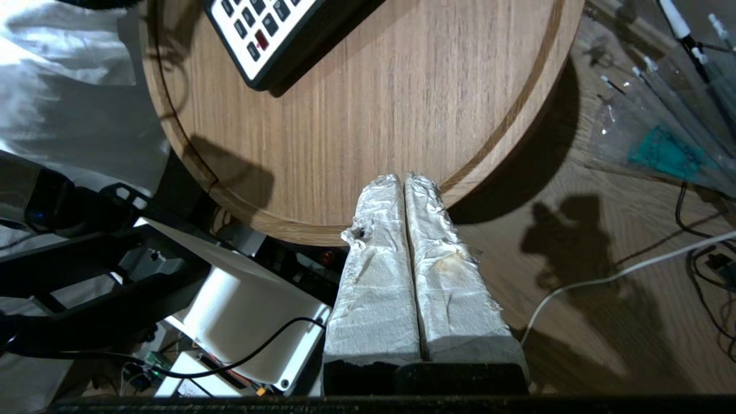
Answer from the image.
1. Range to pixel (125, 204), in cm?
64.2 cm.
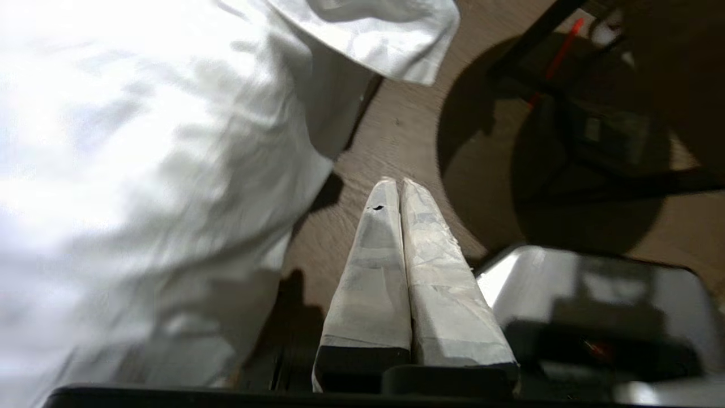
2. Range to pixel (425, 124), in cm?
76.0 cm.
